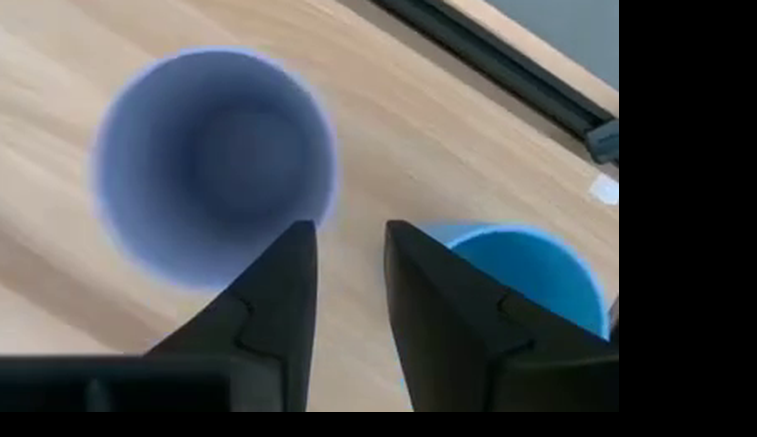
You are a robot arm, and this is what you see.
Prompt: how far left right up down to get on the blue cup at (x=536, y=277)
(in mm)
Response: Right 84 millimetres, down 71 millimetres

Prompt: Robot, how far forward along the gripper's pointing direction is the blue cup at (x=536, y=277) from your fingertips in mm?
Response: 92 millimetres

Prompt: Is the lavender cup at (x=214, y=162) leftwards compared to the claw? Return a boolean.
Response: True

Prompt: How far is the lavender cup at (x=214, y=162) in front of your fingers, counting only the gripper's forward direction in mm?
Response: 173 millimetres

